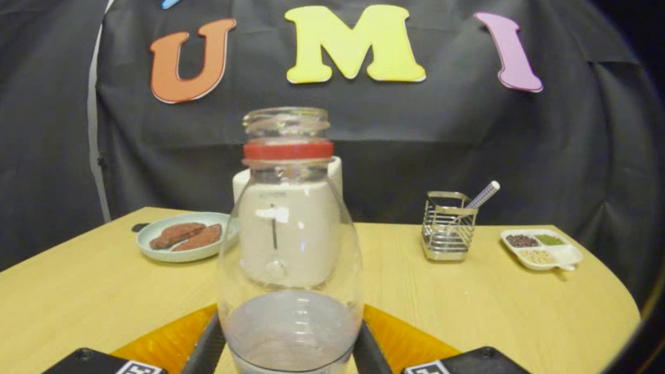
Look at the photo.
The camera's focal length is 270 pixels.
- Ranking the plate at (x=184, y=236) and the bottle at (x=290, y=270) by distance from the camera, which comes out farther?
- the plate
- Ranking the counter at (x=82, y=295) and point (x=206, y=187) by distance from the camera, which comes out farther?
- point (x=206, y=187)
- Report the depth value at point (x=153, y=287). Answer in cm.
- 28.9 cm
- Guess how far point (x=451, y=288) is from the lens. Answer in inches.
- 12.0 in
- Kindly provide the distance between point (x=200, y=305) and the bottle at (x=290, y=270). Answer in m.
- 0.256 m
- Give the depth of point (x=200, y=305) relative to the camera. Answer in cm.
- 26.3 cm
